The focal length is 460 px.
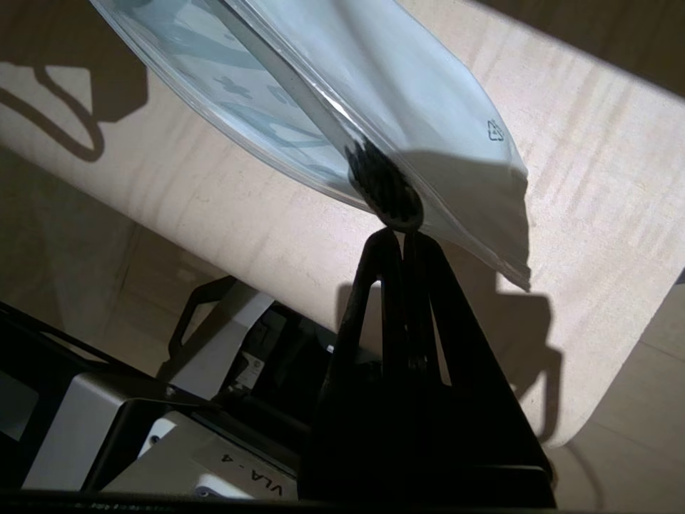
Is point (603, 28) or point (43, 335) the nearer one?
point (603, 28)

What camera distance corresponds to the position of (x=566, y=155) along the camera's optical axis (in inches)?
9.67

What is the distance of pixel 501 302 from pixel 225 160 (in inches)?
7.33

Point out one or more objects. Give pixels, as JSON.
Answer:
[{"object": "toothbrush", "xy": [330, 124]}]

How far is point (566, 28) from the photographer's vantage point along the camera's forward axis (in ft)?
0.792

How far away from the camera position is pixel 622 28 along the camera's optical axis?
0.236 meters

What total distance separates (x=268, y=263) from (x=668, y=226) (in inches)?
8.92

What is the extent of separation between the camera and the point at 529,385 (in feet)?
0.845

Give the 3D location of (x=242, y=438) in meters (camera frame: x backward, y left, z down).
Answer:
(-0.437, 0.094, 0.171)

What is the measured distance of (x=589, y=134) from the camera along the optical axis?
0.795ft

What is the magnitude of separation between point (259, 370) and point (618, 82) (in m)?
0.813

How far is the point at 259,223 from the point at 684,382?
3.658 ft

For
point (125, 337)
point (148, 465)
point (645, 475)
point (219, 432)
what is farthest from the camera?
point (125, 337)

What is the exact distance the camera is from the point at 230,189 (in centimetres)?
29.0

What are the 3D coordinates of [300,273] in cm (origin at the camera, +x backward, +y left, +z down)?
(-28.6, 2.6, 1.0)

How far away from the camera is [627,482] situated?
1044mm

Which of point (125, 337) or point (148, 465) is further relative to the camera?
point (125, 337)

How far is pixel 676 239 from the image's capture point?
236mm
